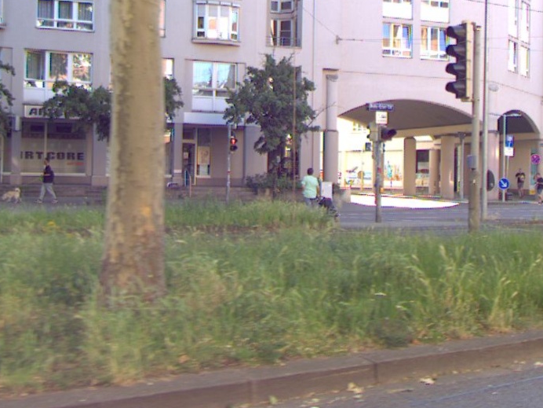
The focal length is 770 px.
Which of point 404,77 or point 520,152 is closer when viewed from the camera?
point 404,77

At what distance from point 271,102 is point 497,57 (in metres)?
18.6

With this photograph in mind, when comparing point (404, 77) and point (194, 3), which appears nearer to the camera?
point (194, 3)

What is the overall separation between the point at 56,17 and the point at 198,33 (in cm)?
665

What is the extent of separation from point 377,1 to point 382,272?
35.9m

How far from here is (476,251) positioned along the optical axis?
28.6 ft

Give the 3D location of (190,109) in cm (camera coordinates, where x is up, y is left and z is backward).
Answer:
(439, 395, -3707)

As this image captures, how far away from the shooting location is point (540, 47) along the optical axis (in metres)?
51.5

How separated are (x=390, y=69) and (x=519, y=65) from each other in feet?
38.9

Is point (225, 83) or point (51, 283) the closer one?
point (51, 283)

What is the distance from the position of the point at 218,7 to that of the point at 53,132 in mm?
10990

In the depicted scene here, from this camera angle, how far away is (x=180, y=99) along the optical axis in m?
36.9

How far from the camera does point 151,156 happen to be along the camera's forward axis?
6.10 metres

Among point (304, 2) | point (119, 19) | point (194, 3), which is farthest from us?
point (304, 2)

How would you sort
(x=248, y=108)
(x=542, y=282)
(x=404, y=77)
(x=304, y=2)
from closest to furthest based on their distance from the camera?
1. (x=542, y=282)
2. (x=248, y=108)
3. (x=304, y=2)
4. (x=404, y=77)

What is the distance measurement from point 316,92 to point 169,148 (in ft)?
26.8

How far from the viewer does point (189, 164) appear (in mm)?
40018

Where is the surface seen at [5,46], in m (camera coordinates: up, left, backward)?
(6.75, 11.95, -33.71)

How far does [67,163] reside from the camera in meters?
37.4

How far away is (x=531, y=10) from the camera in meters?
50.5

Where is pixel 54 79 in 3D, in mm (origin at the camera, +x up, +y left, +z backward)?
(4636, 8457, -29485)

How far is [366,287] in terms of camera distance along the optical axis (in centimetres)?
694

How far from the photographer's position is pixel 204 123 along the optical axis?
40239mm
